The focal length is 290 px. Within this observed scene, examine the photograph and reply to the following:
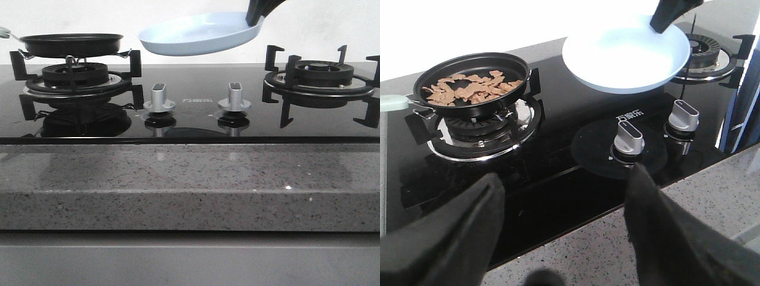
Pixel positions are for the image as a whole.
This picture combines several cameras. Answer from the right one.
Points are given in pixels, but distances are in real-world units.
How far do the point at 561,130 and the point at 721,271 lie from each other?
0.398m

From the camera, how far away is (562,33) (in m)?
0.768

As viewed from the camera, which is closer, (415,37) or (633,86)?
(633,86)

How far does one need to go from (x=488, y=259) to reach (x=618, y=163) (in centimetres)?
30.4

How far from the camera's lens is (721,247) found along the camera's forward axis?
0.070 meters

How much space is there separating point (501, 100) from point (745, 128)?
0.352 meters

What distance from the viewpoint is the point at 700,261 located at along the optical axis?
2.74 inches

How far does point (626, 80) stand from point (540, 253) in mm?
259

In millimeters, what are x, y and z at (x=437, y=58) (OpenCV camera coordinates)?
(-300, -160, 660)

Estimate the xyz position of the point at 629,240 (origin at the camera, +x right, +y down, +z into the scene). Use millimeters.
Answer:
(63, 118, 313)

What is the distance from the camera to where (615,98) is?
0.514m

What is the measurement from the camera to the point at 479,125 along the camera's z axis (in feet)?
1.395

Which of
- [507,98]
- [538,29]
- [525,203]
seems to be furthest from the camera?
[538,29]

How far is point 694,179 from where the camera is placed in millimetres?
367

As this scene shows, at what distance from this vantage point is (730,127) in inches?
17.06

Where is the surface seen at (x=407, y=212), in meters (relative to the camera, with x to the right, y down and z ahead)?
(-0.198, 0.101, 0.357)

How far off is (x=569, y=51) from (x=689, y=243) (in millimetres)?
406

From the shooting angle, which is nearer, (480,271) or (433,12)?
(480,271)

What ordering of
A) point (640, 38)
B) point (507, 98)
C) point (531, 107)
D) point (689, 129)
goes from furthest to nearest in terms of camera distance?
point (531, 107) > point (640, 38) > point (689, 129) > point (507, 98)

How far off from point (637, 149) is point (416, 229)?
0.335 meters

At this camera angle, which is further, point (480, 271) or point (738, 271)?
point (480, 271)

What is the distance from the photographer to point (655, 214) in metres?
0.092

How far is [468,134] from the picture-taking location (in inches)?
16.74
